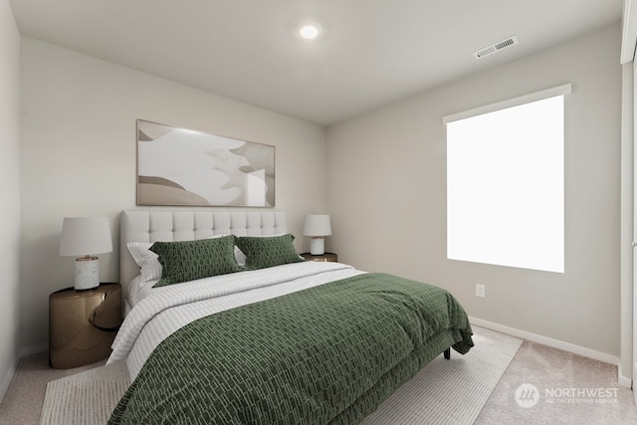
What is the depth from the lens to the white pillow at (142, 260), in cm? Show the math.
Opposite edges: (138, 242), (154, 280)
True size across the view ≈ 35.4 cm
Size in pixels = √((154 − 138)² + (280 − 242)²) = 41 px
Focal length ≈ 290 px
Distance = focal length × true size / size in pixels = 290 × 35.4 / 41 = 250.4 cm
